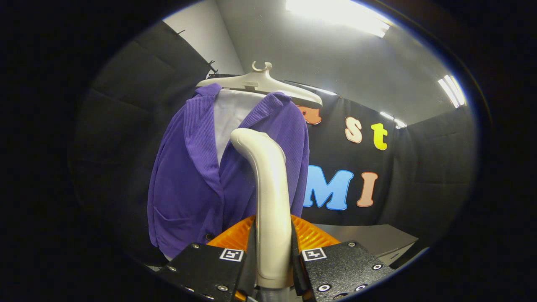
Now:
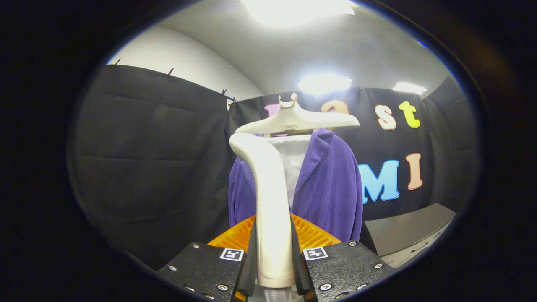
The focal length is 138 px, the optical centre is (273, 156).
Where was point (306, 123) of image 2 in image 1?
[268, 87]
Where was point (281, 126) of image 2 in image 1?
[243, 83]
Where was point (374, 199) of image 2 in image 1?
[319, 205]
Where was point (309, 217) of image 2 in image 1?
[233, 178]
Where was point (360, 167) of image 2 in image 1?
[311, 166]
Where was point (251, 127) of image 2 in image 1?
[215, 80]
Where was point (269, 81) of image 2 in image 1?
hidden
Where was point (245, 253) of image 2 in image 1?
on the gripper
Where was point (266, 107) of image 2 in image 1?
hidden
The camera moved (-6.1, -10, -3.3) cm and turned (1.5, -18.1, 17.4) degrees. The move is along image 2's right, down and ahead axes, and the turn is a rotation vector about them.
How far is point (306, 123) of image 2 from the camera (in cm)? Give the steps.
Same point in image 1: (268, 87)
Lens distortion: too large to triangulate
Depth ~ 34.8 cm
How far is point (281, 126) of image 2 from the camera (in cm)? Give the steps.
Same point in image 1: (243, 83)
Lens distortion: too large to triangulate
Depth ~ 37.1 cm
